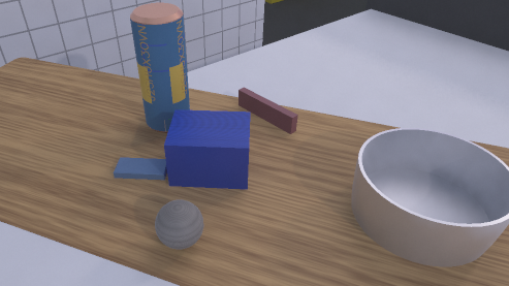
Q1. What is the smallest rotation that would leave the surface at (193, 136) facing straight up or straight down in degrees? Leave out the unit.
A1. 0

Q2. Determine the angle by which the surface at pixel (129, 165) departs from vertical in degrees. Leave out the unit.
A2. 90

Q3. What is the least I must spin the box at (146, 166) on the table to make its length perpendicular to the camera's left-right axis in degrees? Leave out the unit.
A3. 89

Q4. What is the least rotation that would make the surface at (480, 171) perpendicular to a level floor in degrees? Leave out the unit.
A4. 3

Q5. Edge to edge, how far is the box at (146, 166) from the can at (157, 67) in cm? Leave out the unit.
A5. 5

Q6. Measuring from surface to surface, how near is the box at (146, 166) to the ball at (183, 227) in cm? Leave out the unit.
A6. 6

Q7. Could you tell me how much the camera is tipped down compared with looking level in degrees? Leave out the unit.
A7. 37

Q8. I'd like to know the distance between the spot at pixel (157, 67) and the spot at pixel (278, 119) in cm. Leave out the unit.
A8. 15

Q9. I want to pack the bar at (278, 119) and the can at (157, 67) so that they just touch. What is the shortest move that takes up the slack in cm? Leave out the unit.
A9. 7

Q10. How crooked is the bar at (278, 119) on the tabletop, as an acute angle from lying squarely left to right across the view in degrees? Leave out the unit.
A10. 44

